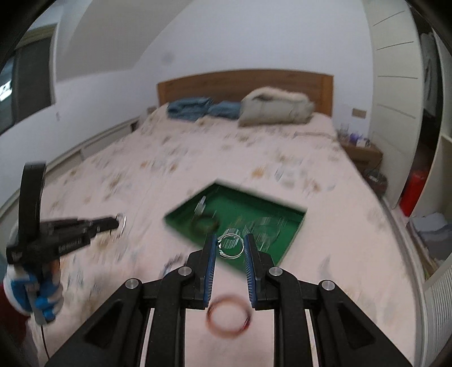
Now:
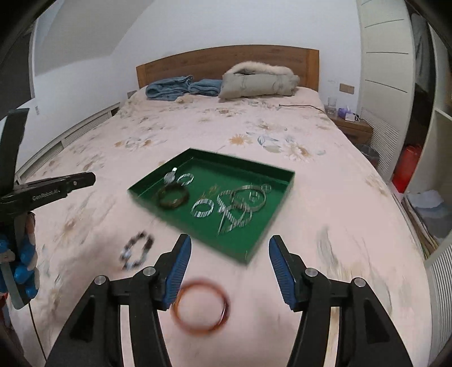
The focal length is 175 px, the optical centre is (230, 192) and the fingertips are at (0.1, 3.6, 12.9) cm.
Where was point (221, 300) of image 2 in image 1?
[244, 311]
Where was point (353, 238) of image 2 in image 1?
[350, 267]
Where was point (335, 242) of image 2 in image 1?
[335, 270]
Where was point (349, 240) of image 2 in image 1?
[346, 268]
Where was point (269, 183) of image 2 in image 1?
[286, 215]
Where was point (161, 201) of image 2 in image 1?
[194, 227]
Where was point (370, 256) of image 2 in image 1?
[362, 281]
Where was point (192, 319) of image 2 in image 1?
[221, 325]
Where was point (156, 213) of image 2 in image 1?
[190, 237]
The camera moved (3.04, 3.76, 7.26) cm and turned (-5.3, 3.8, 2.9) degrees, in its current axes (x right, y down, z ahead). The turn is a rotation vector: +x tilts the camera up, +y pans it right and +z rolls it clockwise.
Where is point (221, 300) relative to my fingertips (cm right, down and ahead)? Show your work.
Match in image 1: (244, 311)
Lens distortion: too large to triangulate
Depth by eye ~ 19.4 cm
Right of the camera ~ -1.1 cm
Down from the camera ~ 13.9 cm
From the fingertips = (right, down, depth) - fingertips = (-1.1, 13.9, 19.4) - (0.1, 3.6, 12.9) = (-1.2, 10.3, 6.5) cm
Is that point where the fingertips would close? no
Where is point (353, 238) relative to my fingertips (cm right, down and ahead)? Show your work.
Match in image 1: (350, 267)
Lens distortion: too large to triangulate
Depth by eye ~ 23.4 cm
Right of the camera ~ 21.0 cm
Down from the camera ~ 7.9 cm
From the fingertips = (right, down, depth) - fingertips = (21.0, 7.9, 23.4) - (0.1, 3.6, 12.9) = (20.9, 4.3, 10.5) cm
Is that point where the fingertips would close? no
